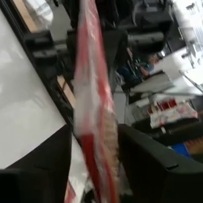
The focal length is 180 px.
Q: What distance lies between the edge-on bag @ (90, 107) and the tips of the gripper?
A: 2.3 cm
